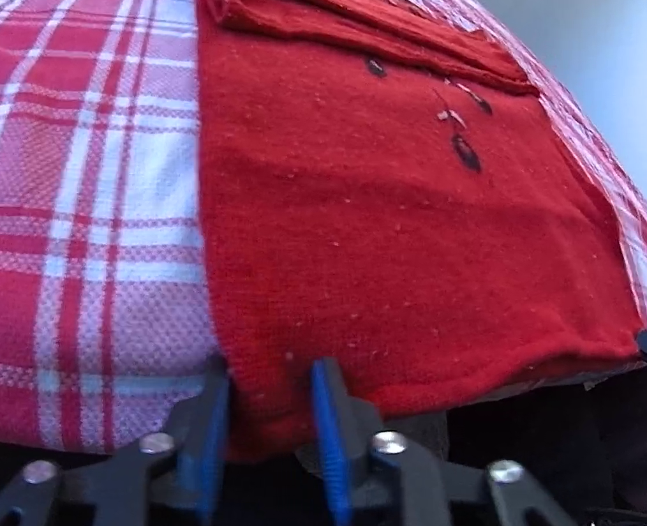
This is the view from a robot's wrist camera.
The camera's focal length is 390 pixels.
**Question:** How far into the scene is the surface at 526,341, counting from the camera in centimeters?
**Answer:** Somewhere near 16.8cm.

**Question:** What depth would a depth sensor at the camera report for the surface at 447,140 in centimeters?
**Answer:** Its depth is about 22.7cm.

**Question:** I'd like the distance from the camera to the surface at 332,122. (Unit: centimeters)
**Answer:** It's about 18.3cm away.

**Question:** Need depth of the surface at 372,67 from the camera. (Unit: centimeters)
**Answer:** The camera is 24.5cm from the surface at 372,67.

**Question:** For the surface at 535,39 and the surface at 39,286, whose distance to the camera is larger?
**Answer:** It would be the surface at 535,39.

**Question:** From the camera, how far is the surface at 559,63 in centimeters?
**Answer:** The camera is 155.2cm from the surface at 559,63.

